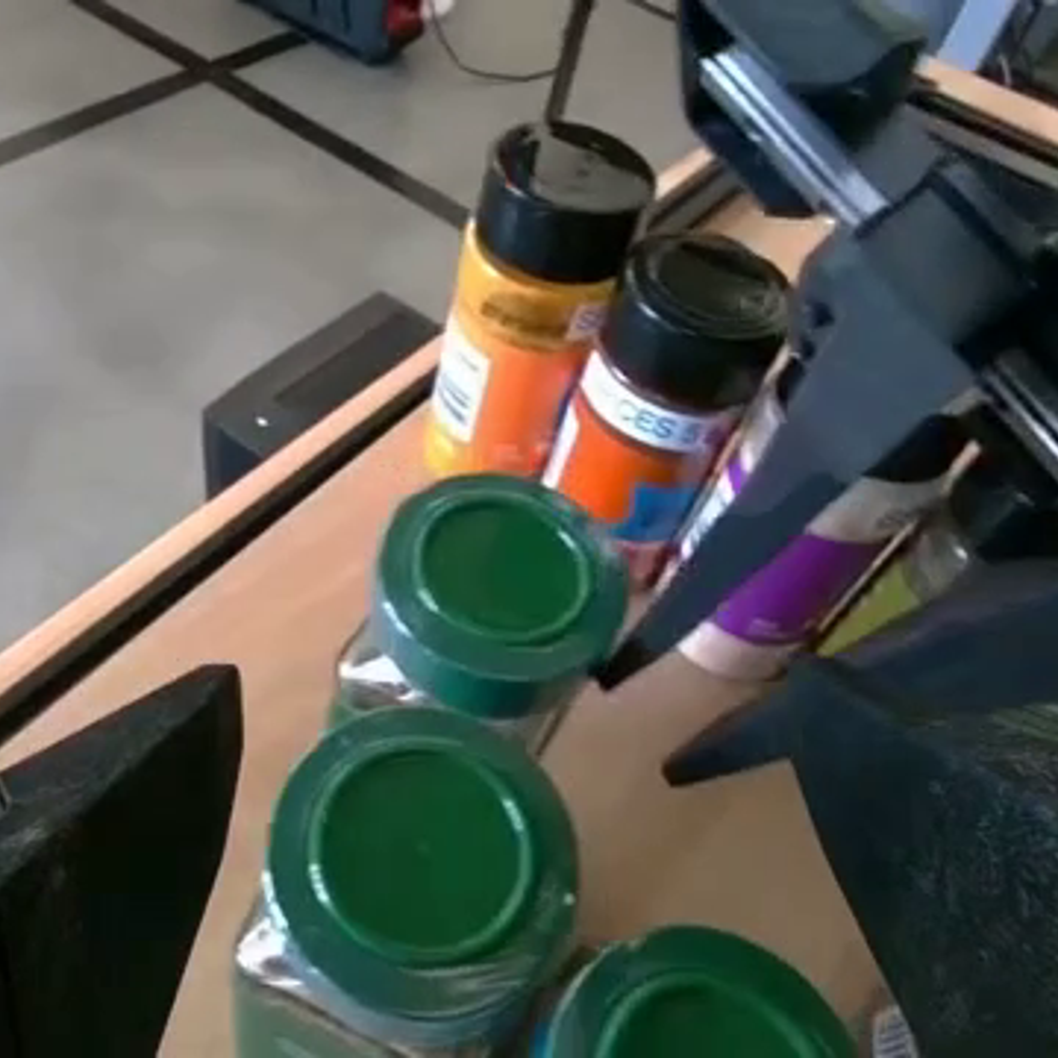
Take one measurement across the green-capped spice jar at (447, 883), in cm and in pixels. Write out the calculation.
Physical size ≈ 4.3 cm
Endpoints: (263, 883), (577, 883)
Size in the image = 577 - 263 = 314 px
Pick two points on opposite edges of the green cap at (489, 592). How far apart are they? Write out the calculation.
Physical size ≈ 4.2 cm
Endpoints: (387, 541), (608, 652)
Size in the image = sqrt((608 - 387)^2 + (652 - 541)^2) = 247 px
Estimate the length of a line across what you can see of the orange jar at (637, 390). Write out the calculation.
Physical size ≈ 3.8 cm
Endpoints: (587, 365), (724, 434)
Size in the image = sqrt((724 - 587)^2 + (434 - 365)^2) = 153 px
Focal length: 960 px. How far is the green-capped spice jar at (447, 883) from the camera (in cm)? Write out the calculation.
Depth = focal length * physical size / size in the image = 960 * 4.3 / 314 = 13.1 cm
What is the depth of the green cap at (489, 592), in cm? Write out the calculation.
Depth = focal length * physical size / size in the image = 960 * 4.2 / 247 = 16.3 cm
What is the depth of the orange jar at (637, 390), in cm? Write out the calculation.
Depth = focal length * physical size / size in the image = 960 * 3.8 / 153 = 23.8 cm
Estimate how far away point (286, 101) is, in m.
2.139
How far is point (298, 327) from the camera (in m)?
1.677
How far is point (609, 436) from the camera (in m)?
0.251
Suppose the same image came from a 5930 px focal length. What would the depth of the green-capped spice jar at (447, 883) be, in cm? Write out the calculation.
Depth = focal length * physical size / size in the image = 5930 * 4.3 / 314 = 81.2 cm
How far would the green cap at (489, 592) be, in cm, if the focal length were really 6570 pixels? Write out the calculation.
Depth = focal length * physical size / size in the image = 6570 * 4.2 / 247 = 111.7 cm
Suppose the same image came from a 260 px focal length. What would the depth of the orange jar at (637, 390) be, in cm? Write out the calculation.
Depth = focal length * physical size / size in the image = 260 * 3.8 / 153 = 6.5 cm
